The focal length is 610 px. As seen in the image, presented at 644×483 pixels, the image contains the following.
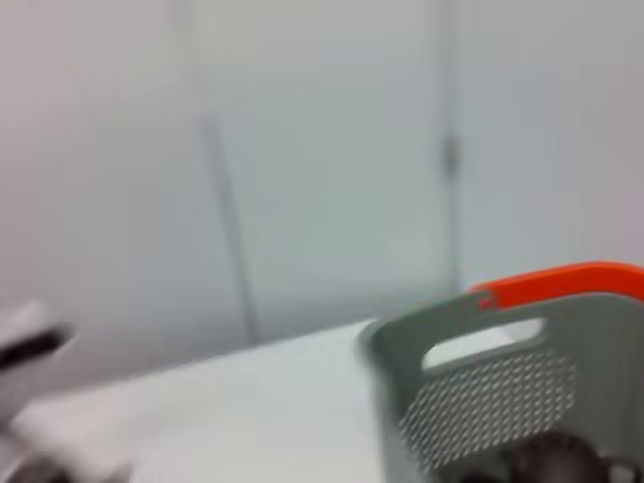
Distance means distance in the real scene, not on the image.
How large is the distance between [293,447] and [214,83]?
1.370 ft

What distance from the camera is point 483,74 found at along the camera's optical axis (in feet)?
2.172

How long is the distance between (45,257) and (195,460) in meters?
0.337

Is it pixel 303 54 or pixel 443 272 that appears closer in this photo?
pixel 303 54

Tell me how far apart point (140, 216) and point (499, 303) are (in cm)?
47.5

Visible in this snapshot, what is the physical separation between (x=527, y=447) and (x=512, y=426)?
2.3cm

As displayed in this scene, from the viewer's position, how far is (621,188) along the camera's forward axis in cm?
70.3

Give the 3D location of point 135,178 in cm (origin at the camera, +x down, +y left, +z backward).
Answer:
(-7.9, 23.6, -75.0)

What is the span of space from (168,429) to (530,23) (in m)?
0.574

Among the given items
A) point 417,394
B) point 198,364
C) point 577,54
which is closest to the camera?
point 417,394

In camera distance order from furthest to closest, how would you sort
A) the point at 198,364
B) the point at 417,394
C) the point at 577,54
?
the point at 198,364 > the point at 577,54 > the point at 417,394

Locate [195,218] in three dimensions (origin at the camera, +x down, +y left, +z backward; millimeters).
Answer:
(-32, 171, -786)

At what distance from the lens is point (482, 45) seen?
2.133 ft

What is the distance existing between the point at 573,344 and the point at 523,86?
0.927 feet

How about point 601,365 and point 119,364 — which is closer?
point 601,365

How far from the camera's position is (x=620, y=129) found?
0.669m

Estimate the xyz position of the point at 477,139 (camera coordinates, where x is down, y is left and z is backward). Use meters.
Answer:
(-0.119, -0.171, -0.701)

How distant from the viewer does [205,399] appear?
70.8 centimetres

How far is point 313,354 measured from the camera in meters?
0.766

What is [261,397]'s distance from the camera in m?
0.701

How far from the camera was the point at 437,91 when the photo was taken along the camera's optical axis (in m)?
0.735

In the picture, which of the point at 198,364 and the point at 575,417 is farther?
the point at 198,364

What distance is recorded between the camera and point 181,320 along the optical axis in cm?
85.0
